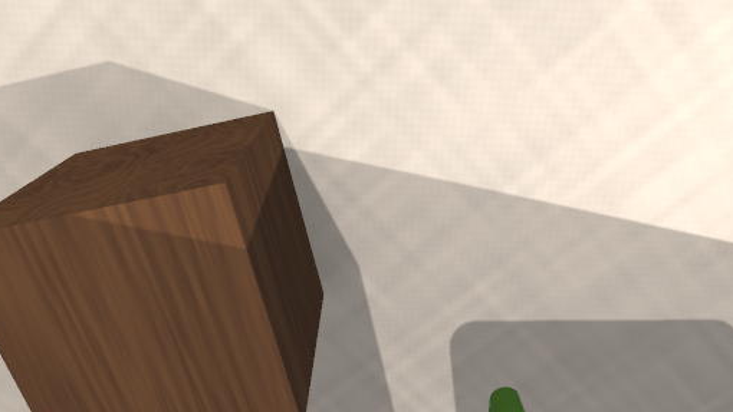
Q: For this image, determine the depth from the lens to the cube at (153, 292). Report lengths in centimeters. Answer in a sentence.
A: From the lens, the cube at (153, 292) is about 7.5 cm away.
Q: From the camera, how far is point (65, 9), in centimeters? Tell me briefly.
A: Point (65, 9) appears at a camera distance of 9.8 cm.
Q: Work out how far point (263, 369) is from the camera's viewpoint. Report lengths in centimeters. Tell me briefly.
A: From the lens, point (263, 369) is about 8.0 cm away.
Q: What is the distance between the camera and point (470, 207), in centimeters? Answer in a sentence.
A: In this image, the depth of point (470, 207) is roughly 11.1 cm.
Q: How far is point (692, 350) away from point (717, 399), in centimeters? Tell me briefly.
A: distance from point (692, 350) to point (717, 399) is roughly 1.4 cm
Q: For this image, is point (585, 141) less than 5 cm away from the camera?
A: No
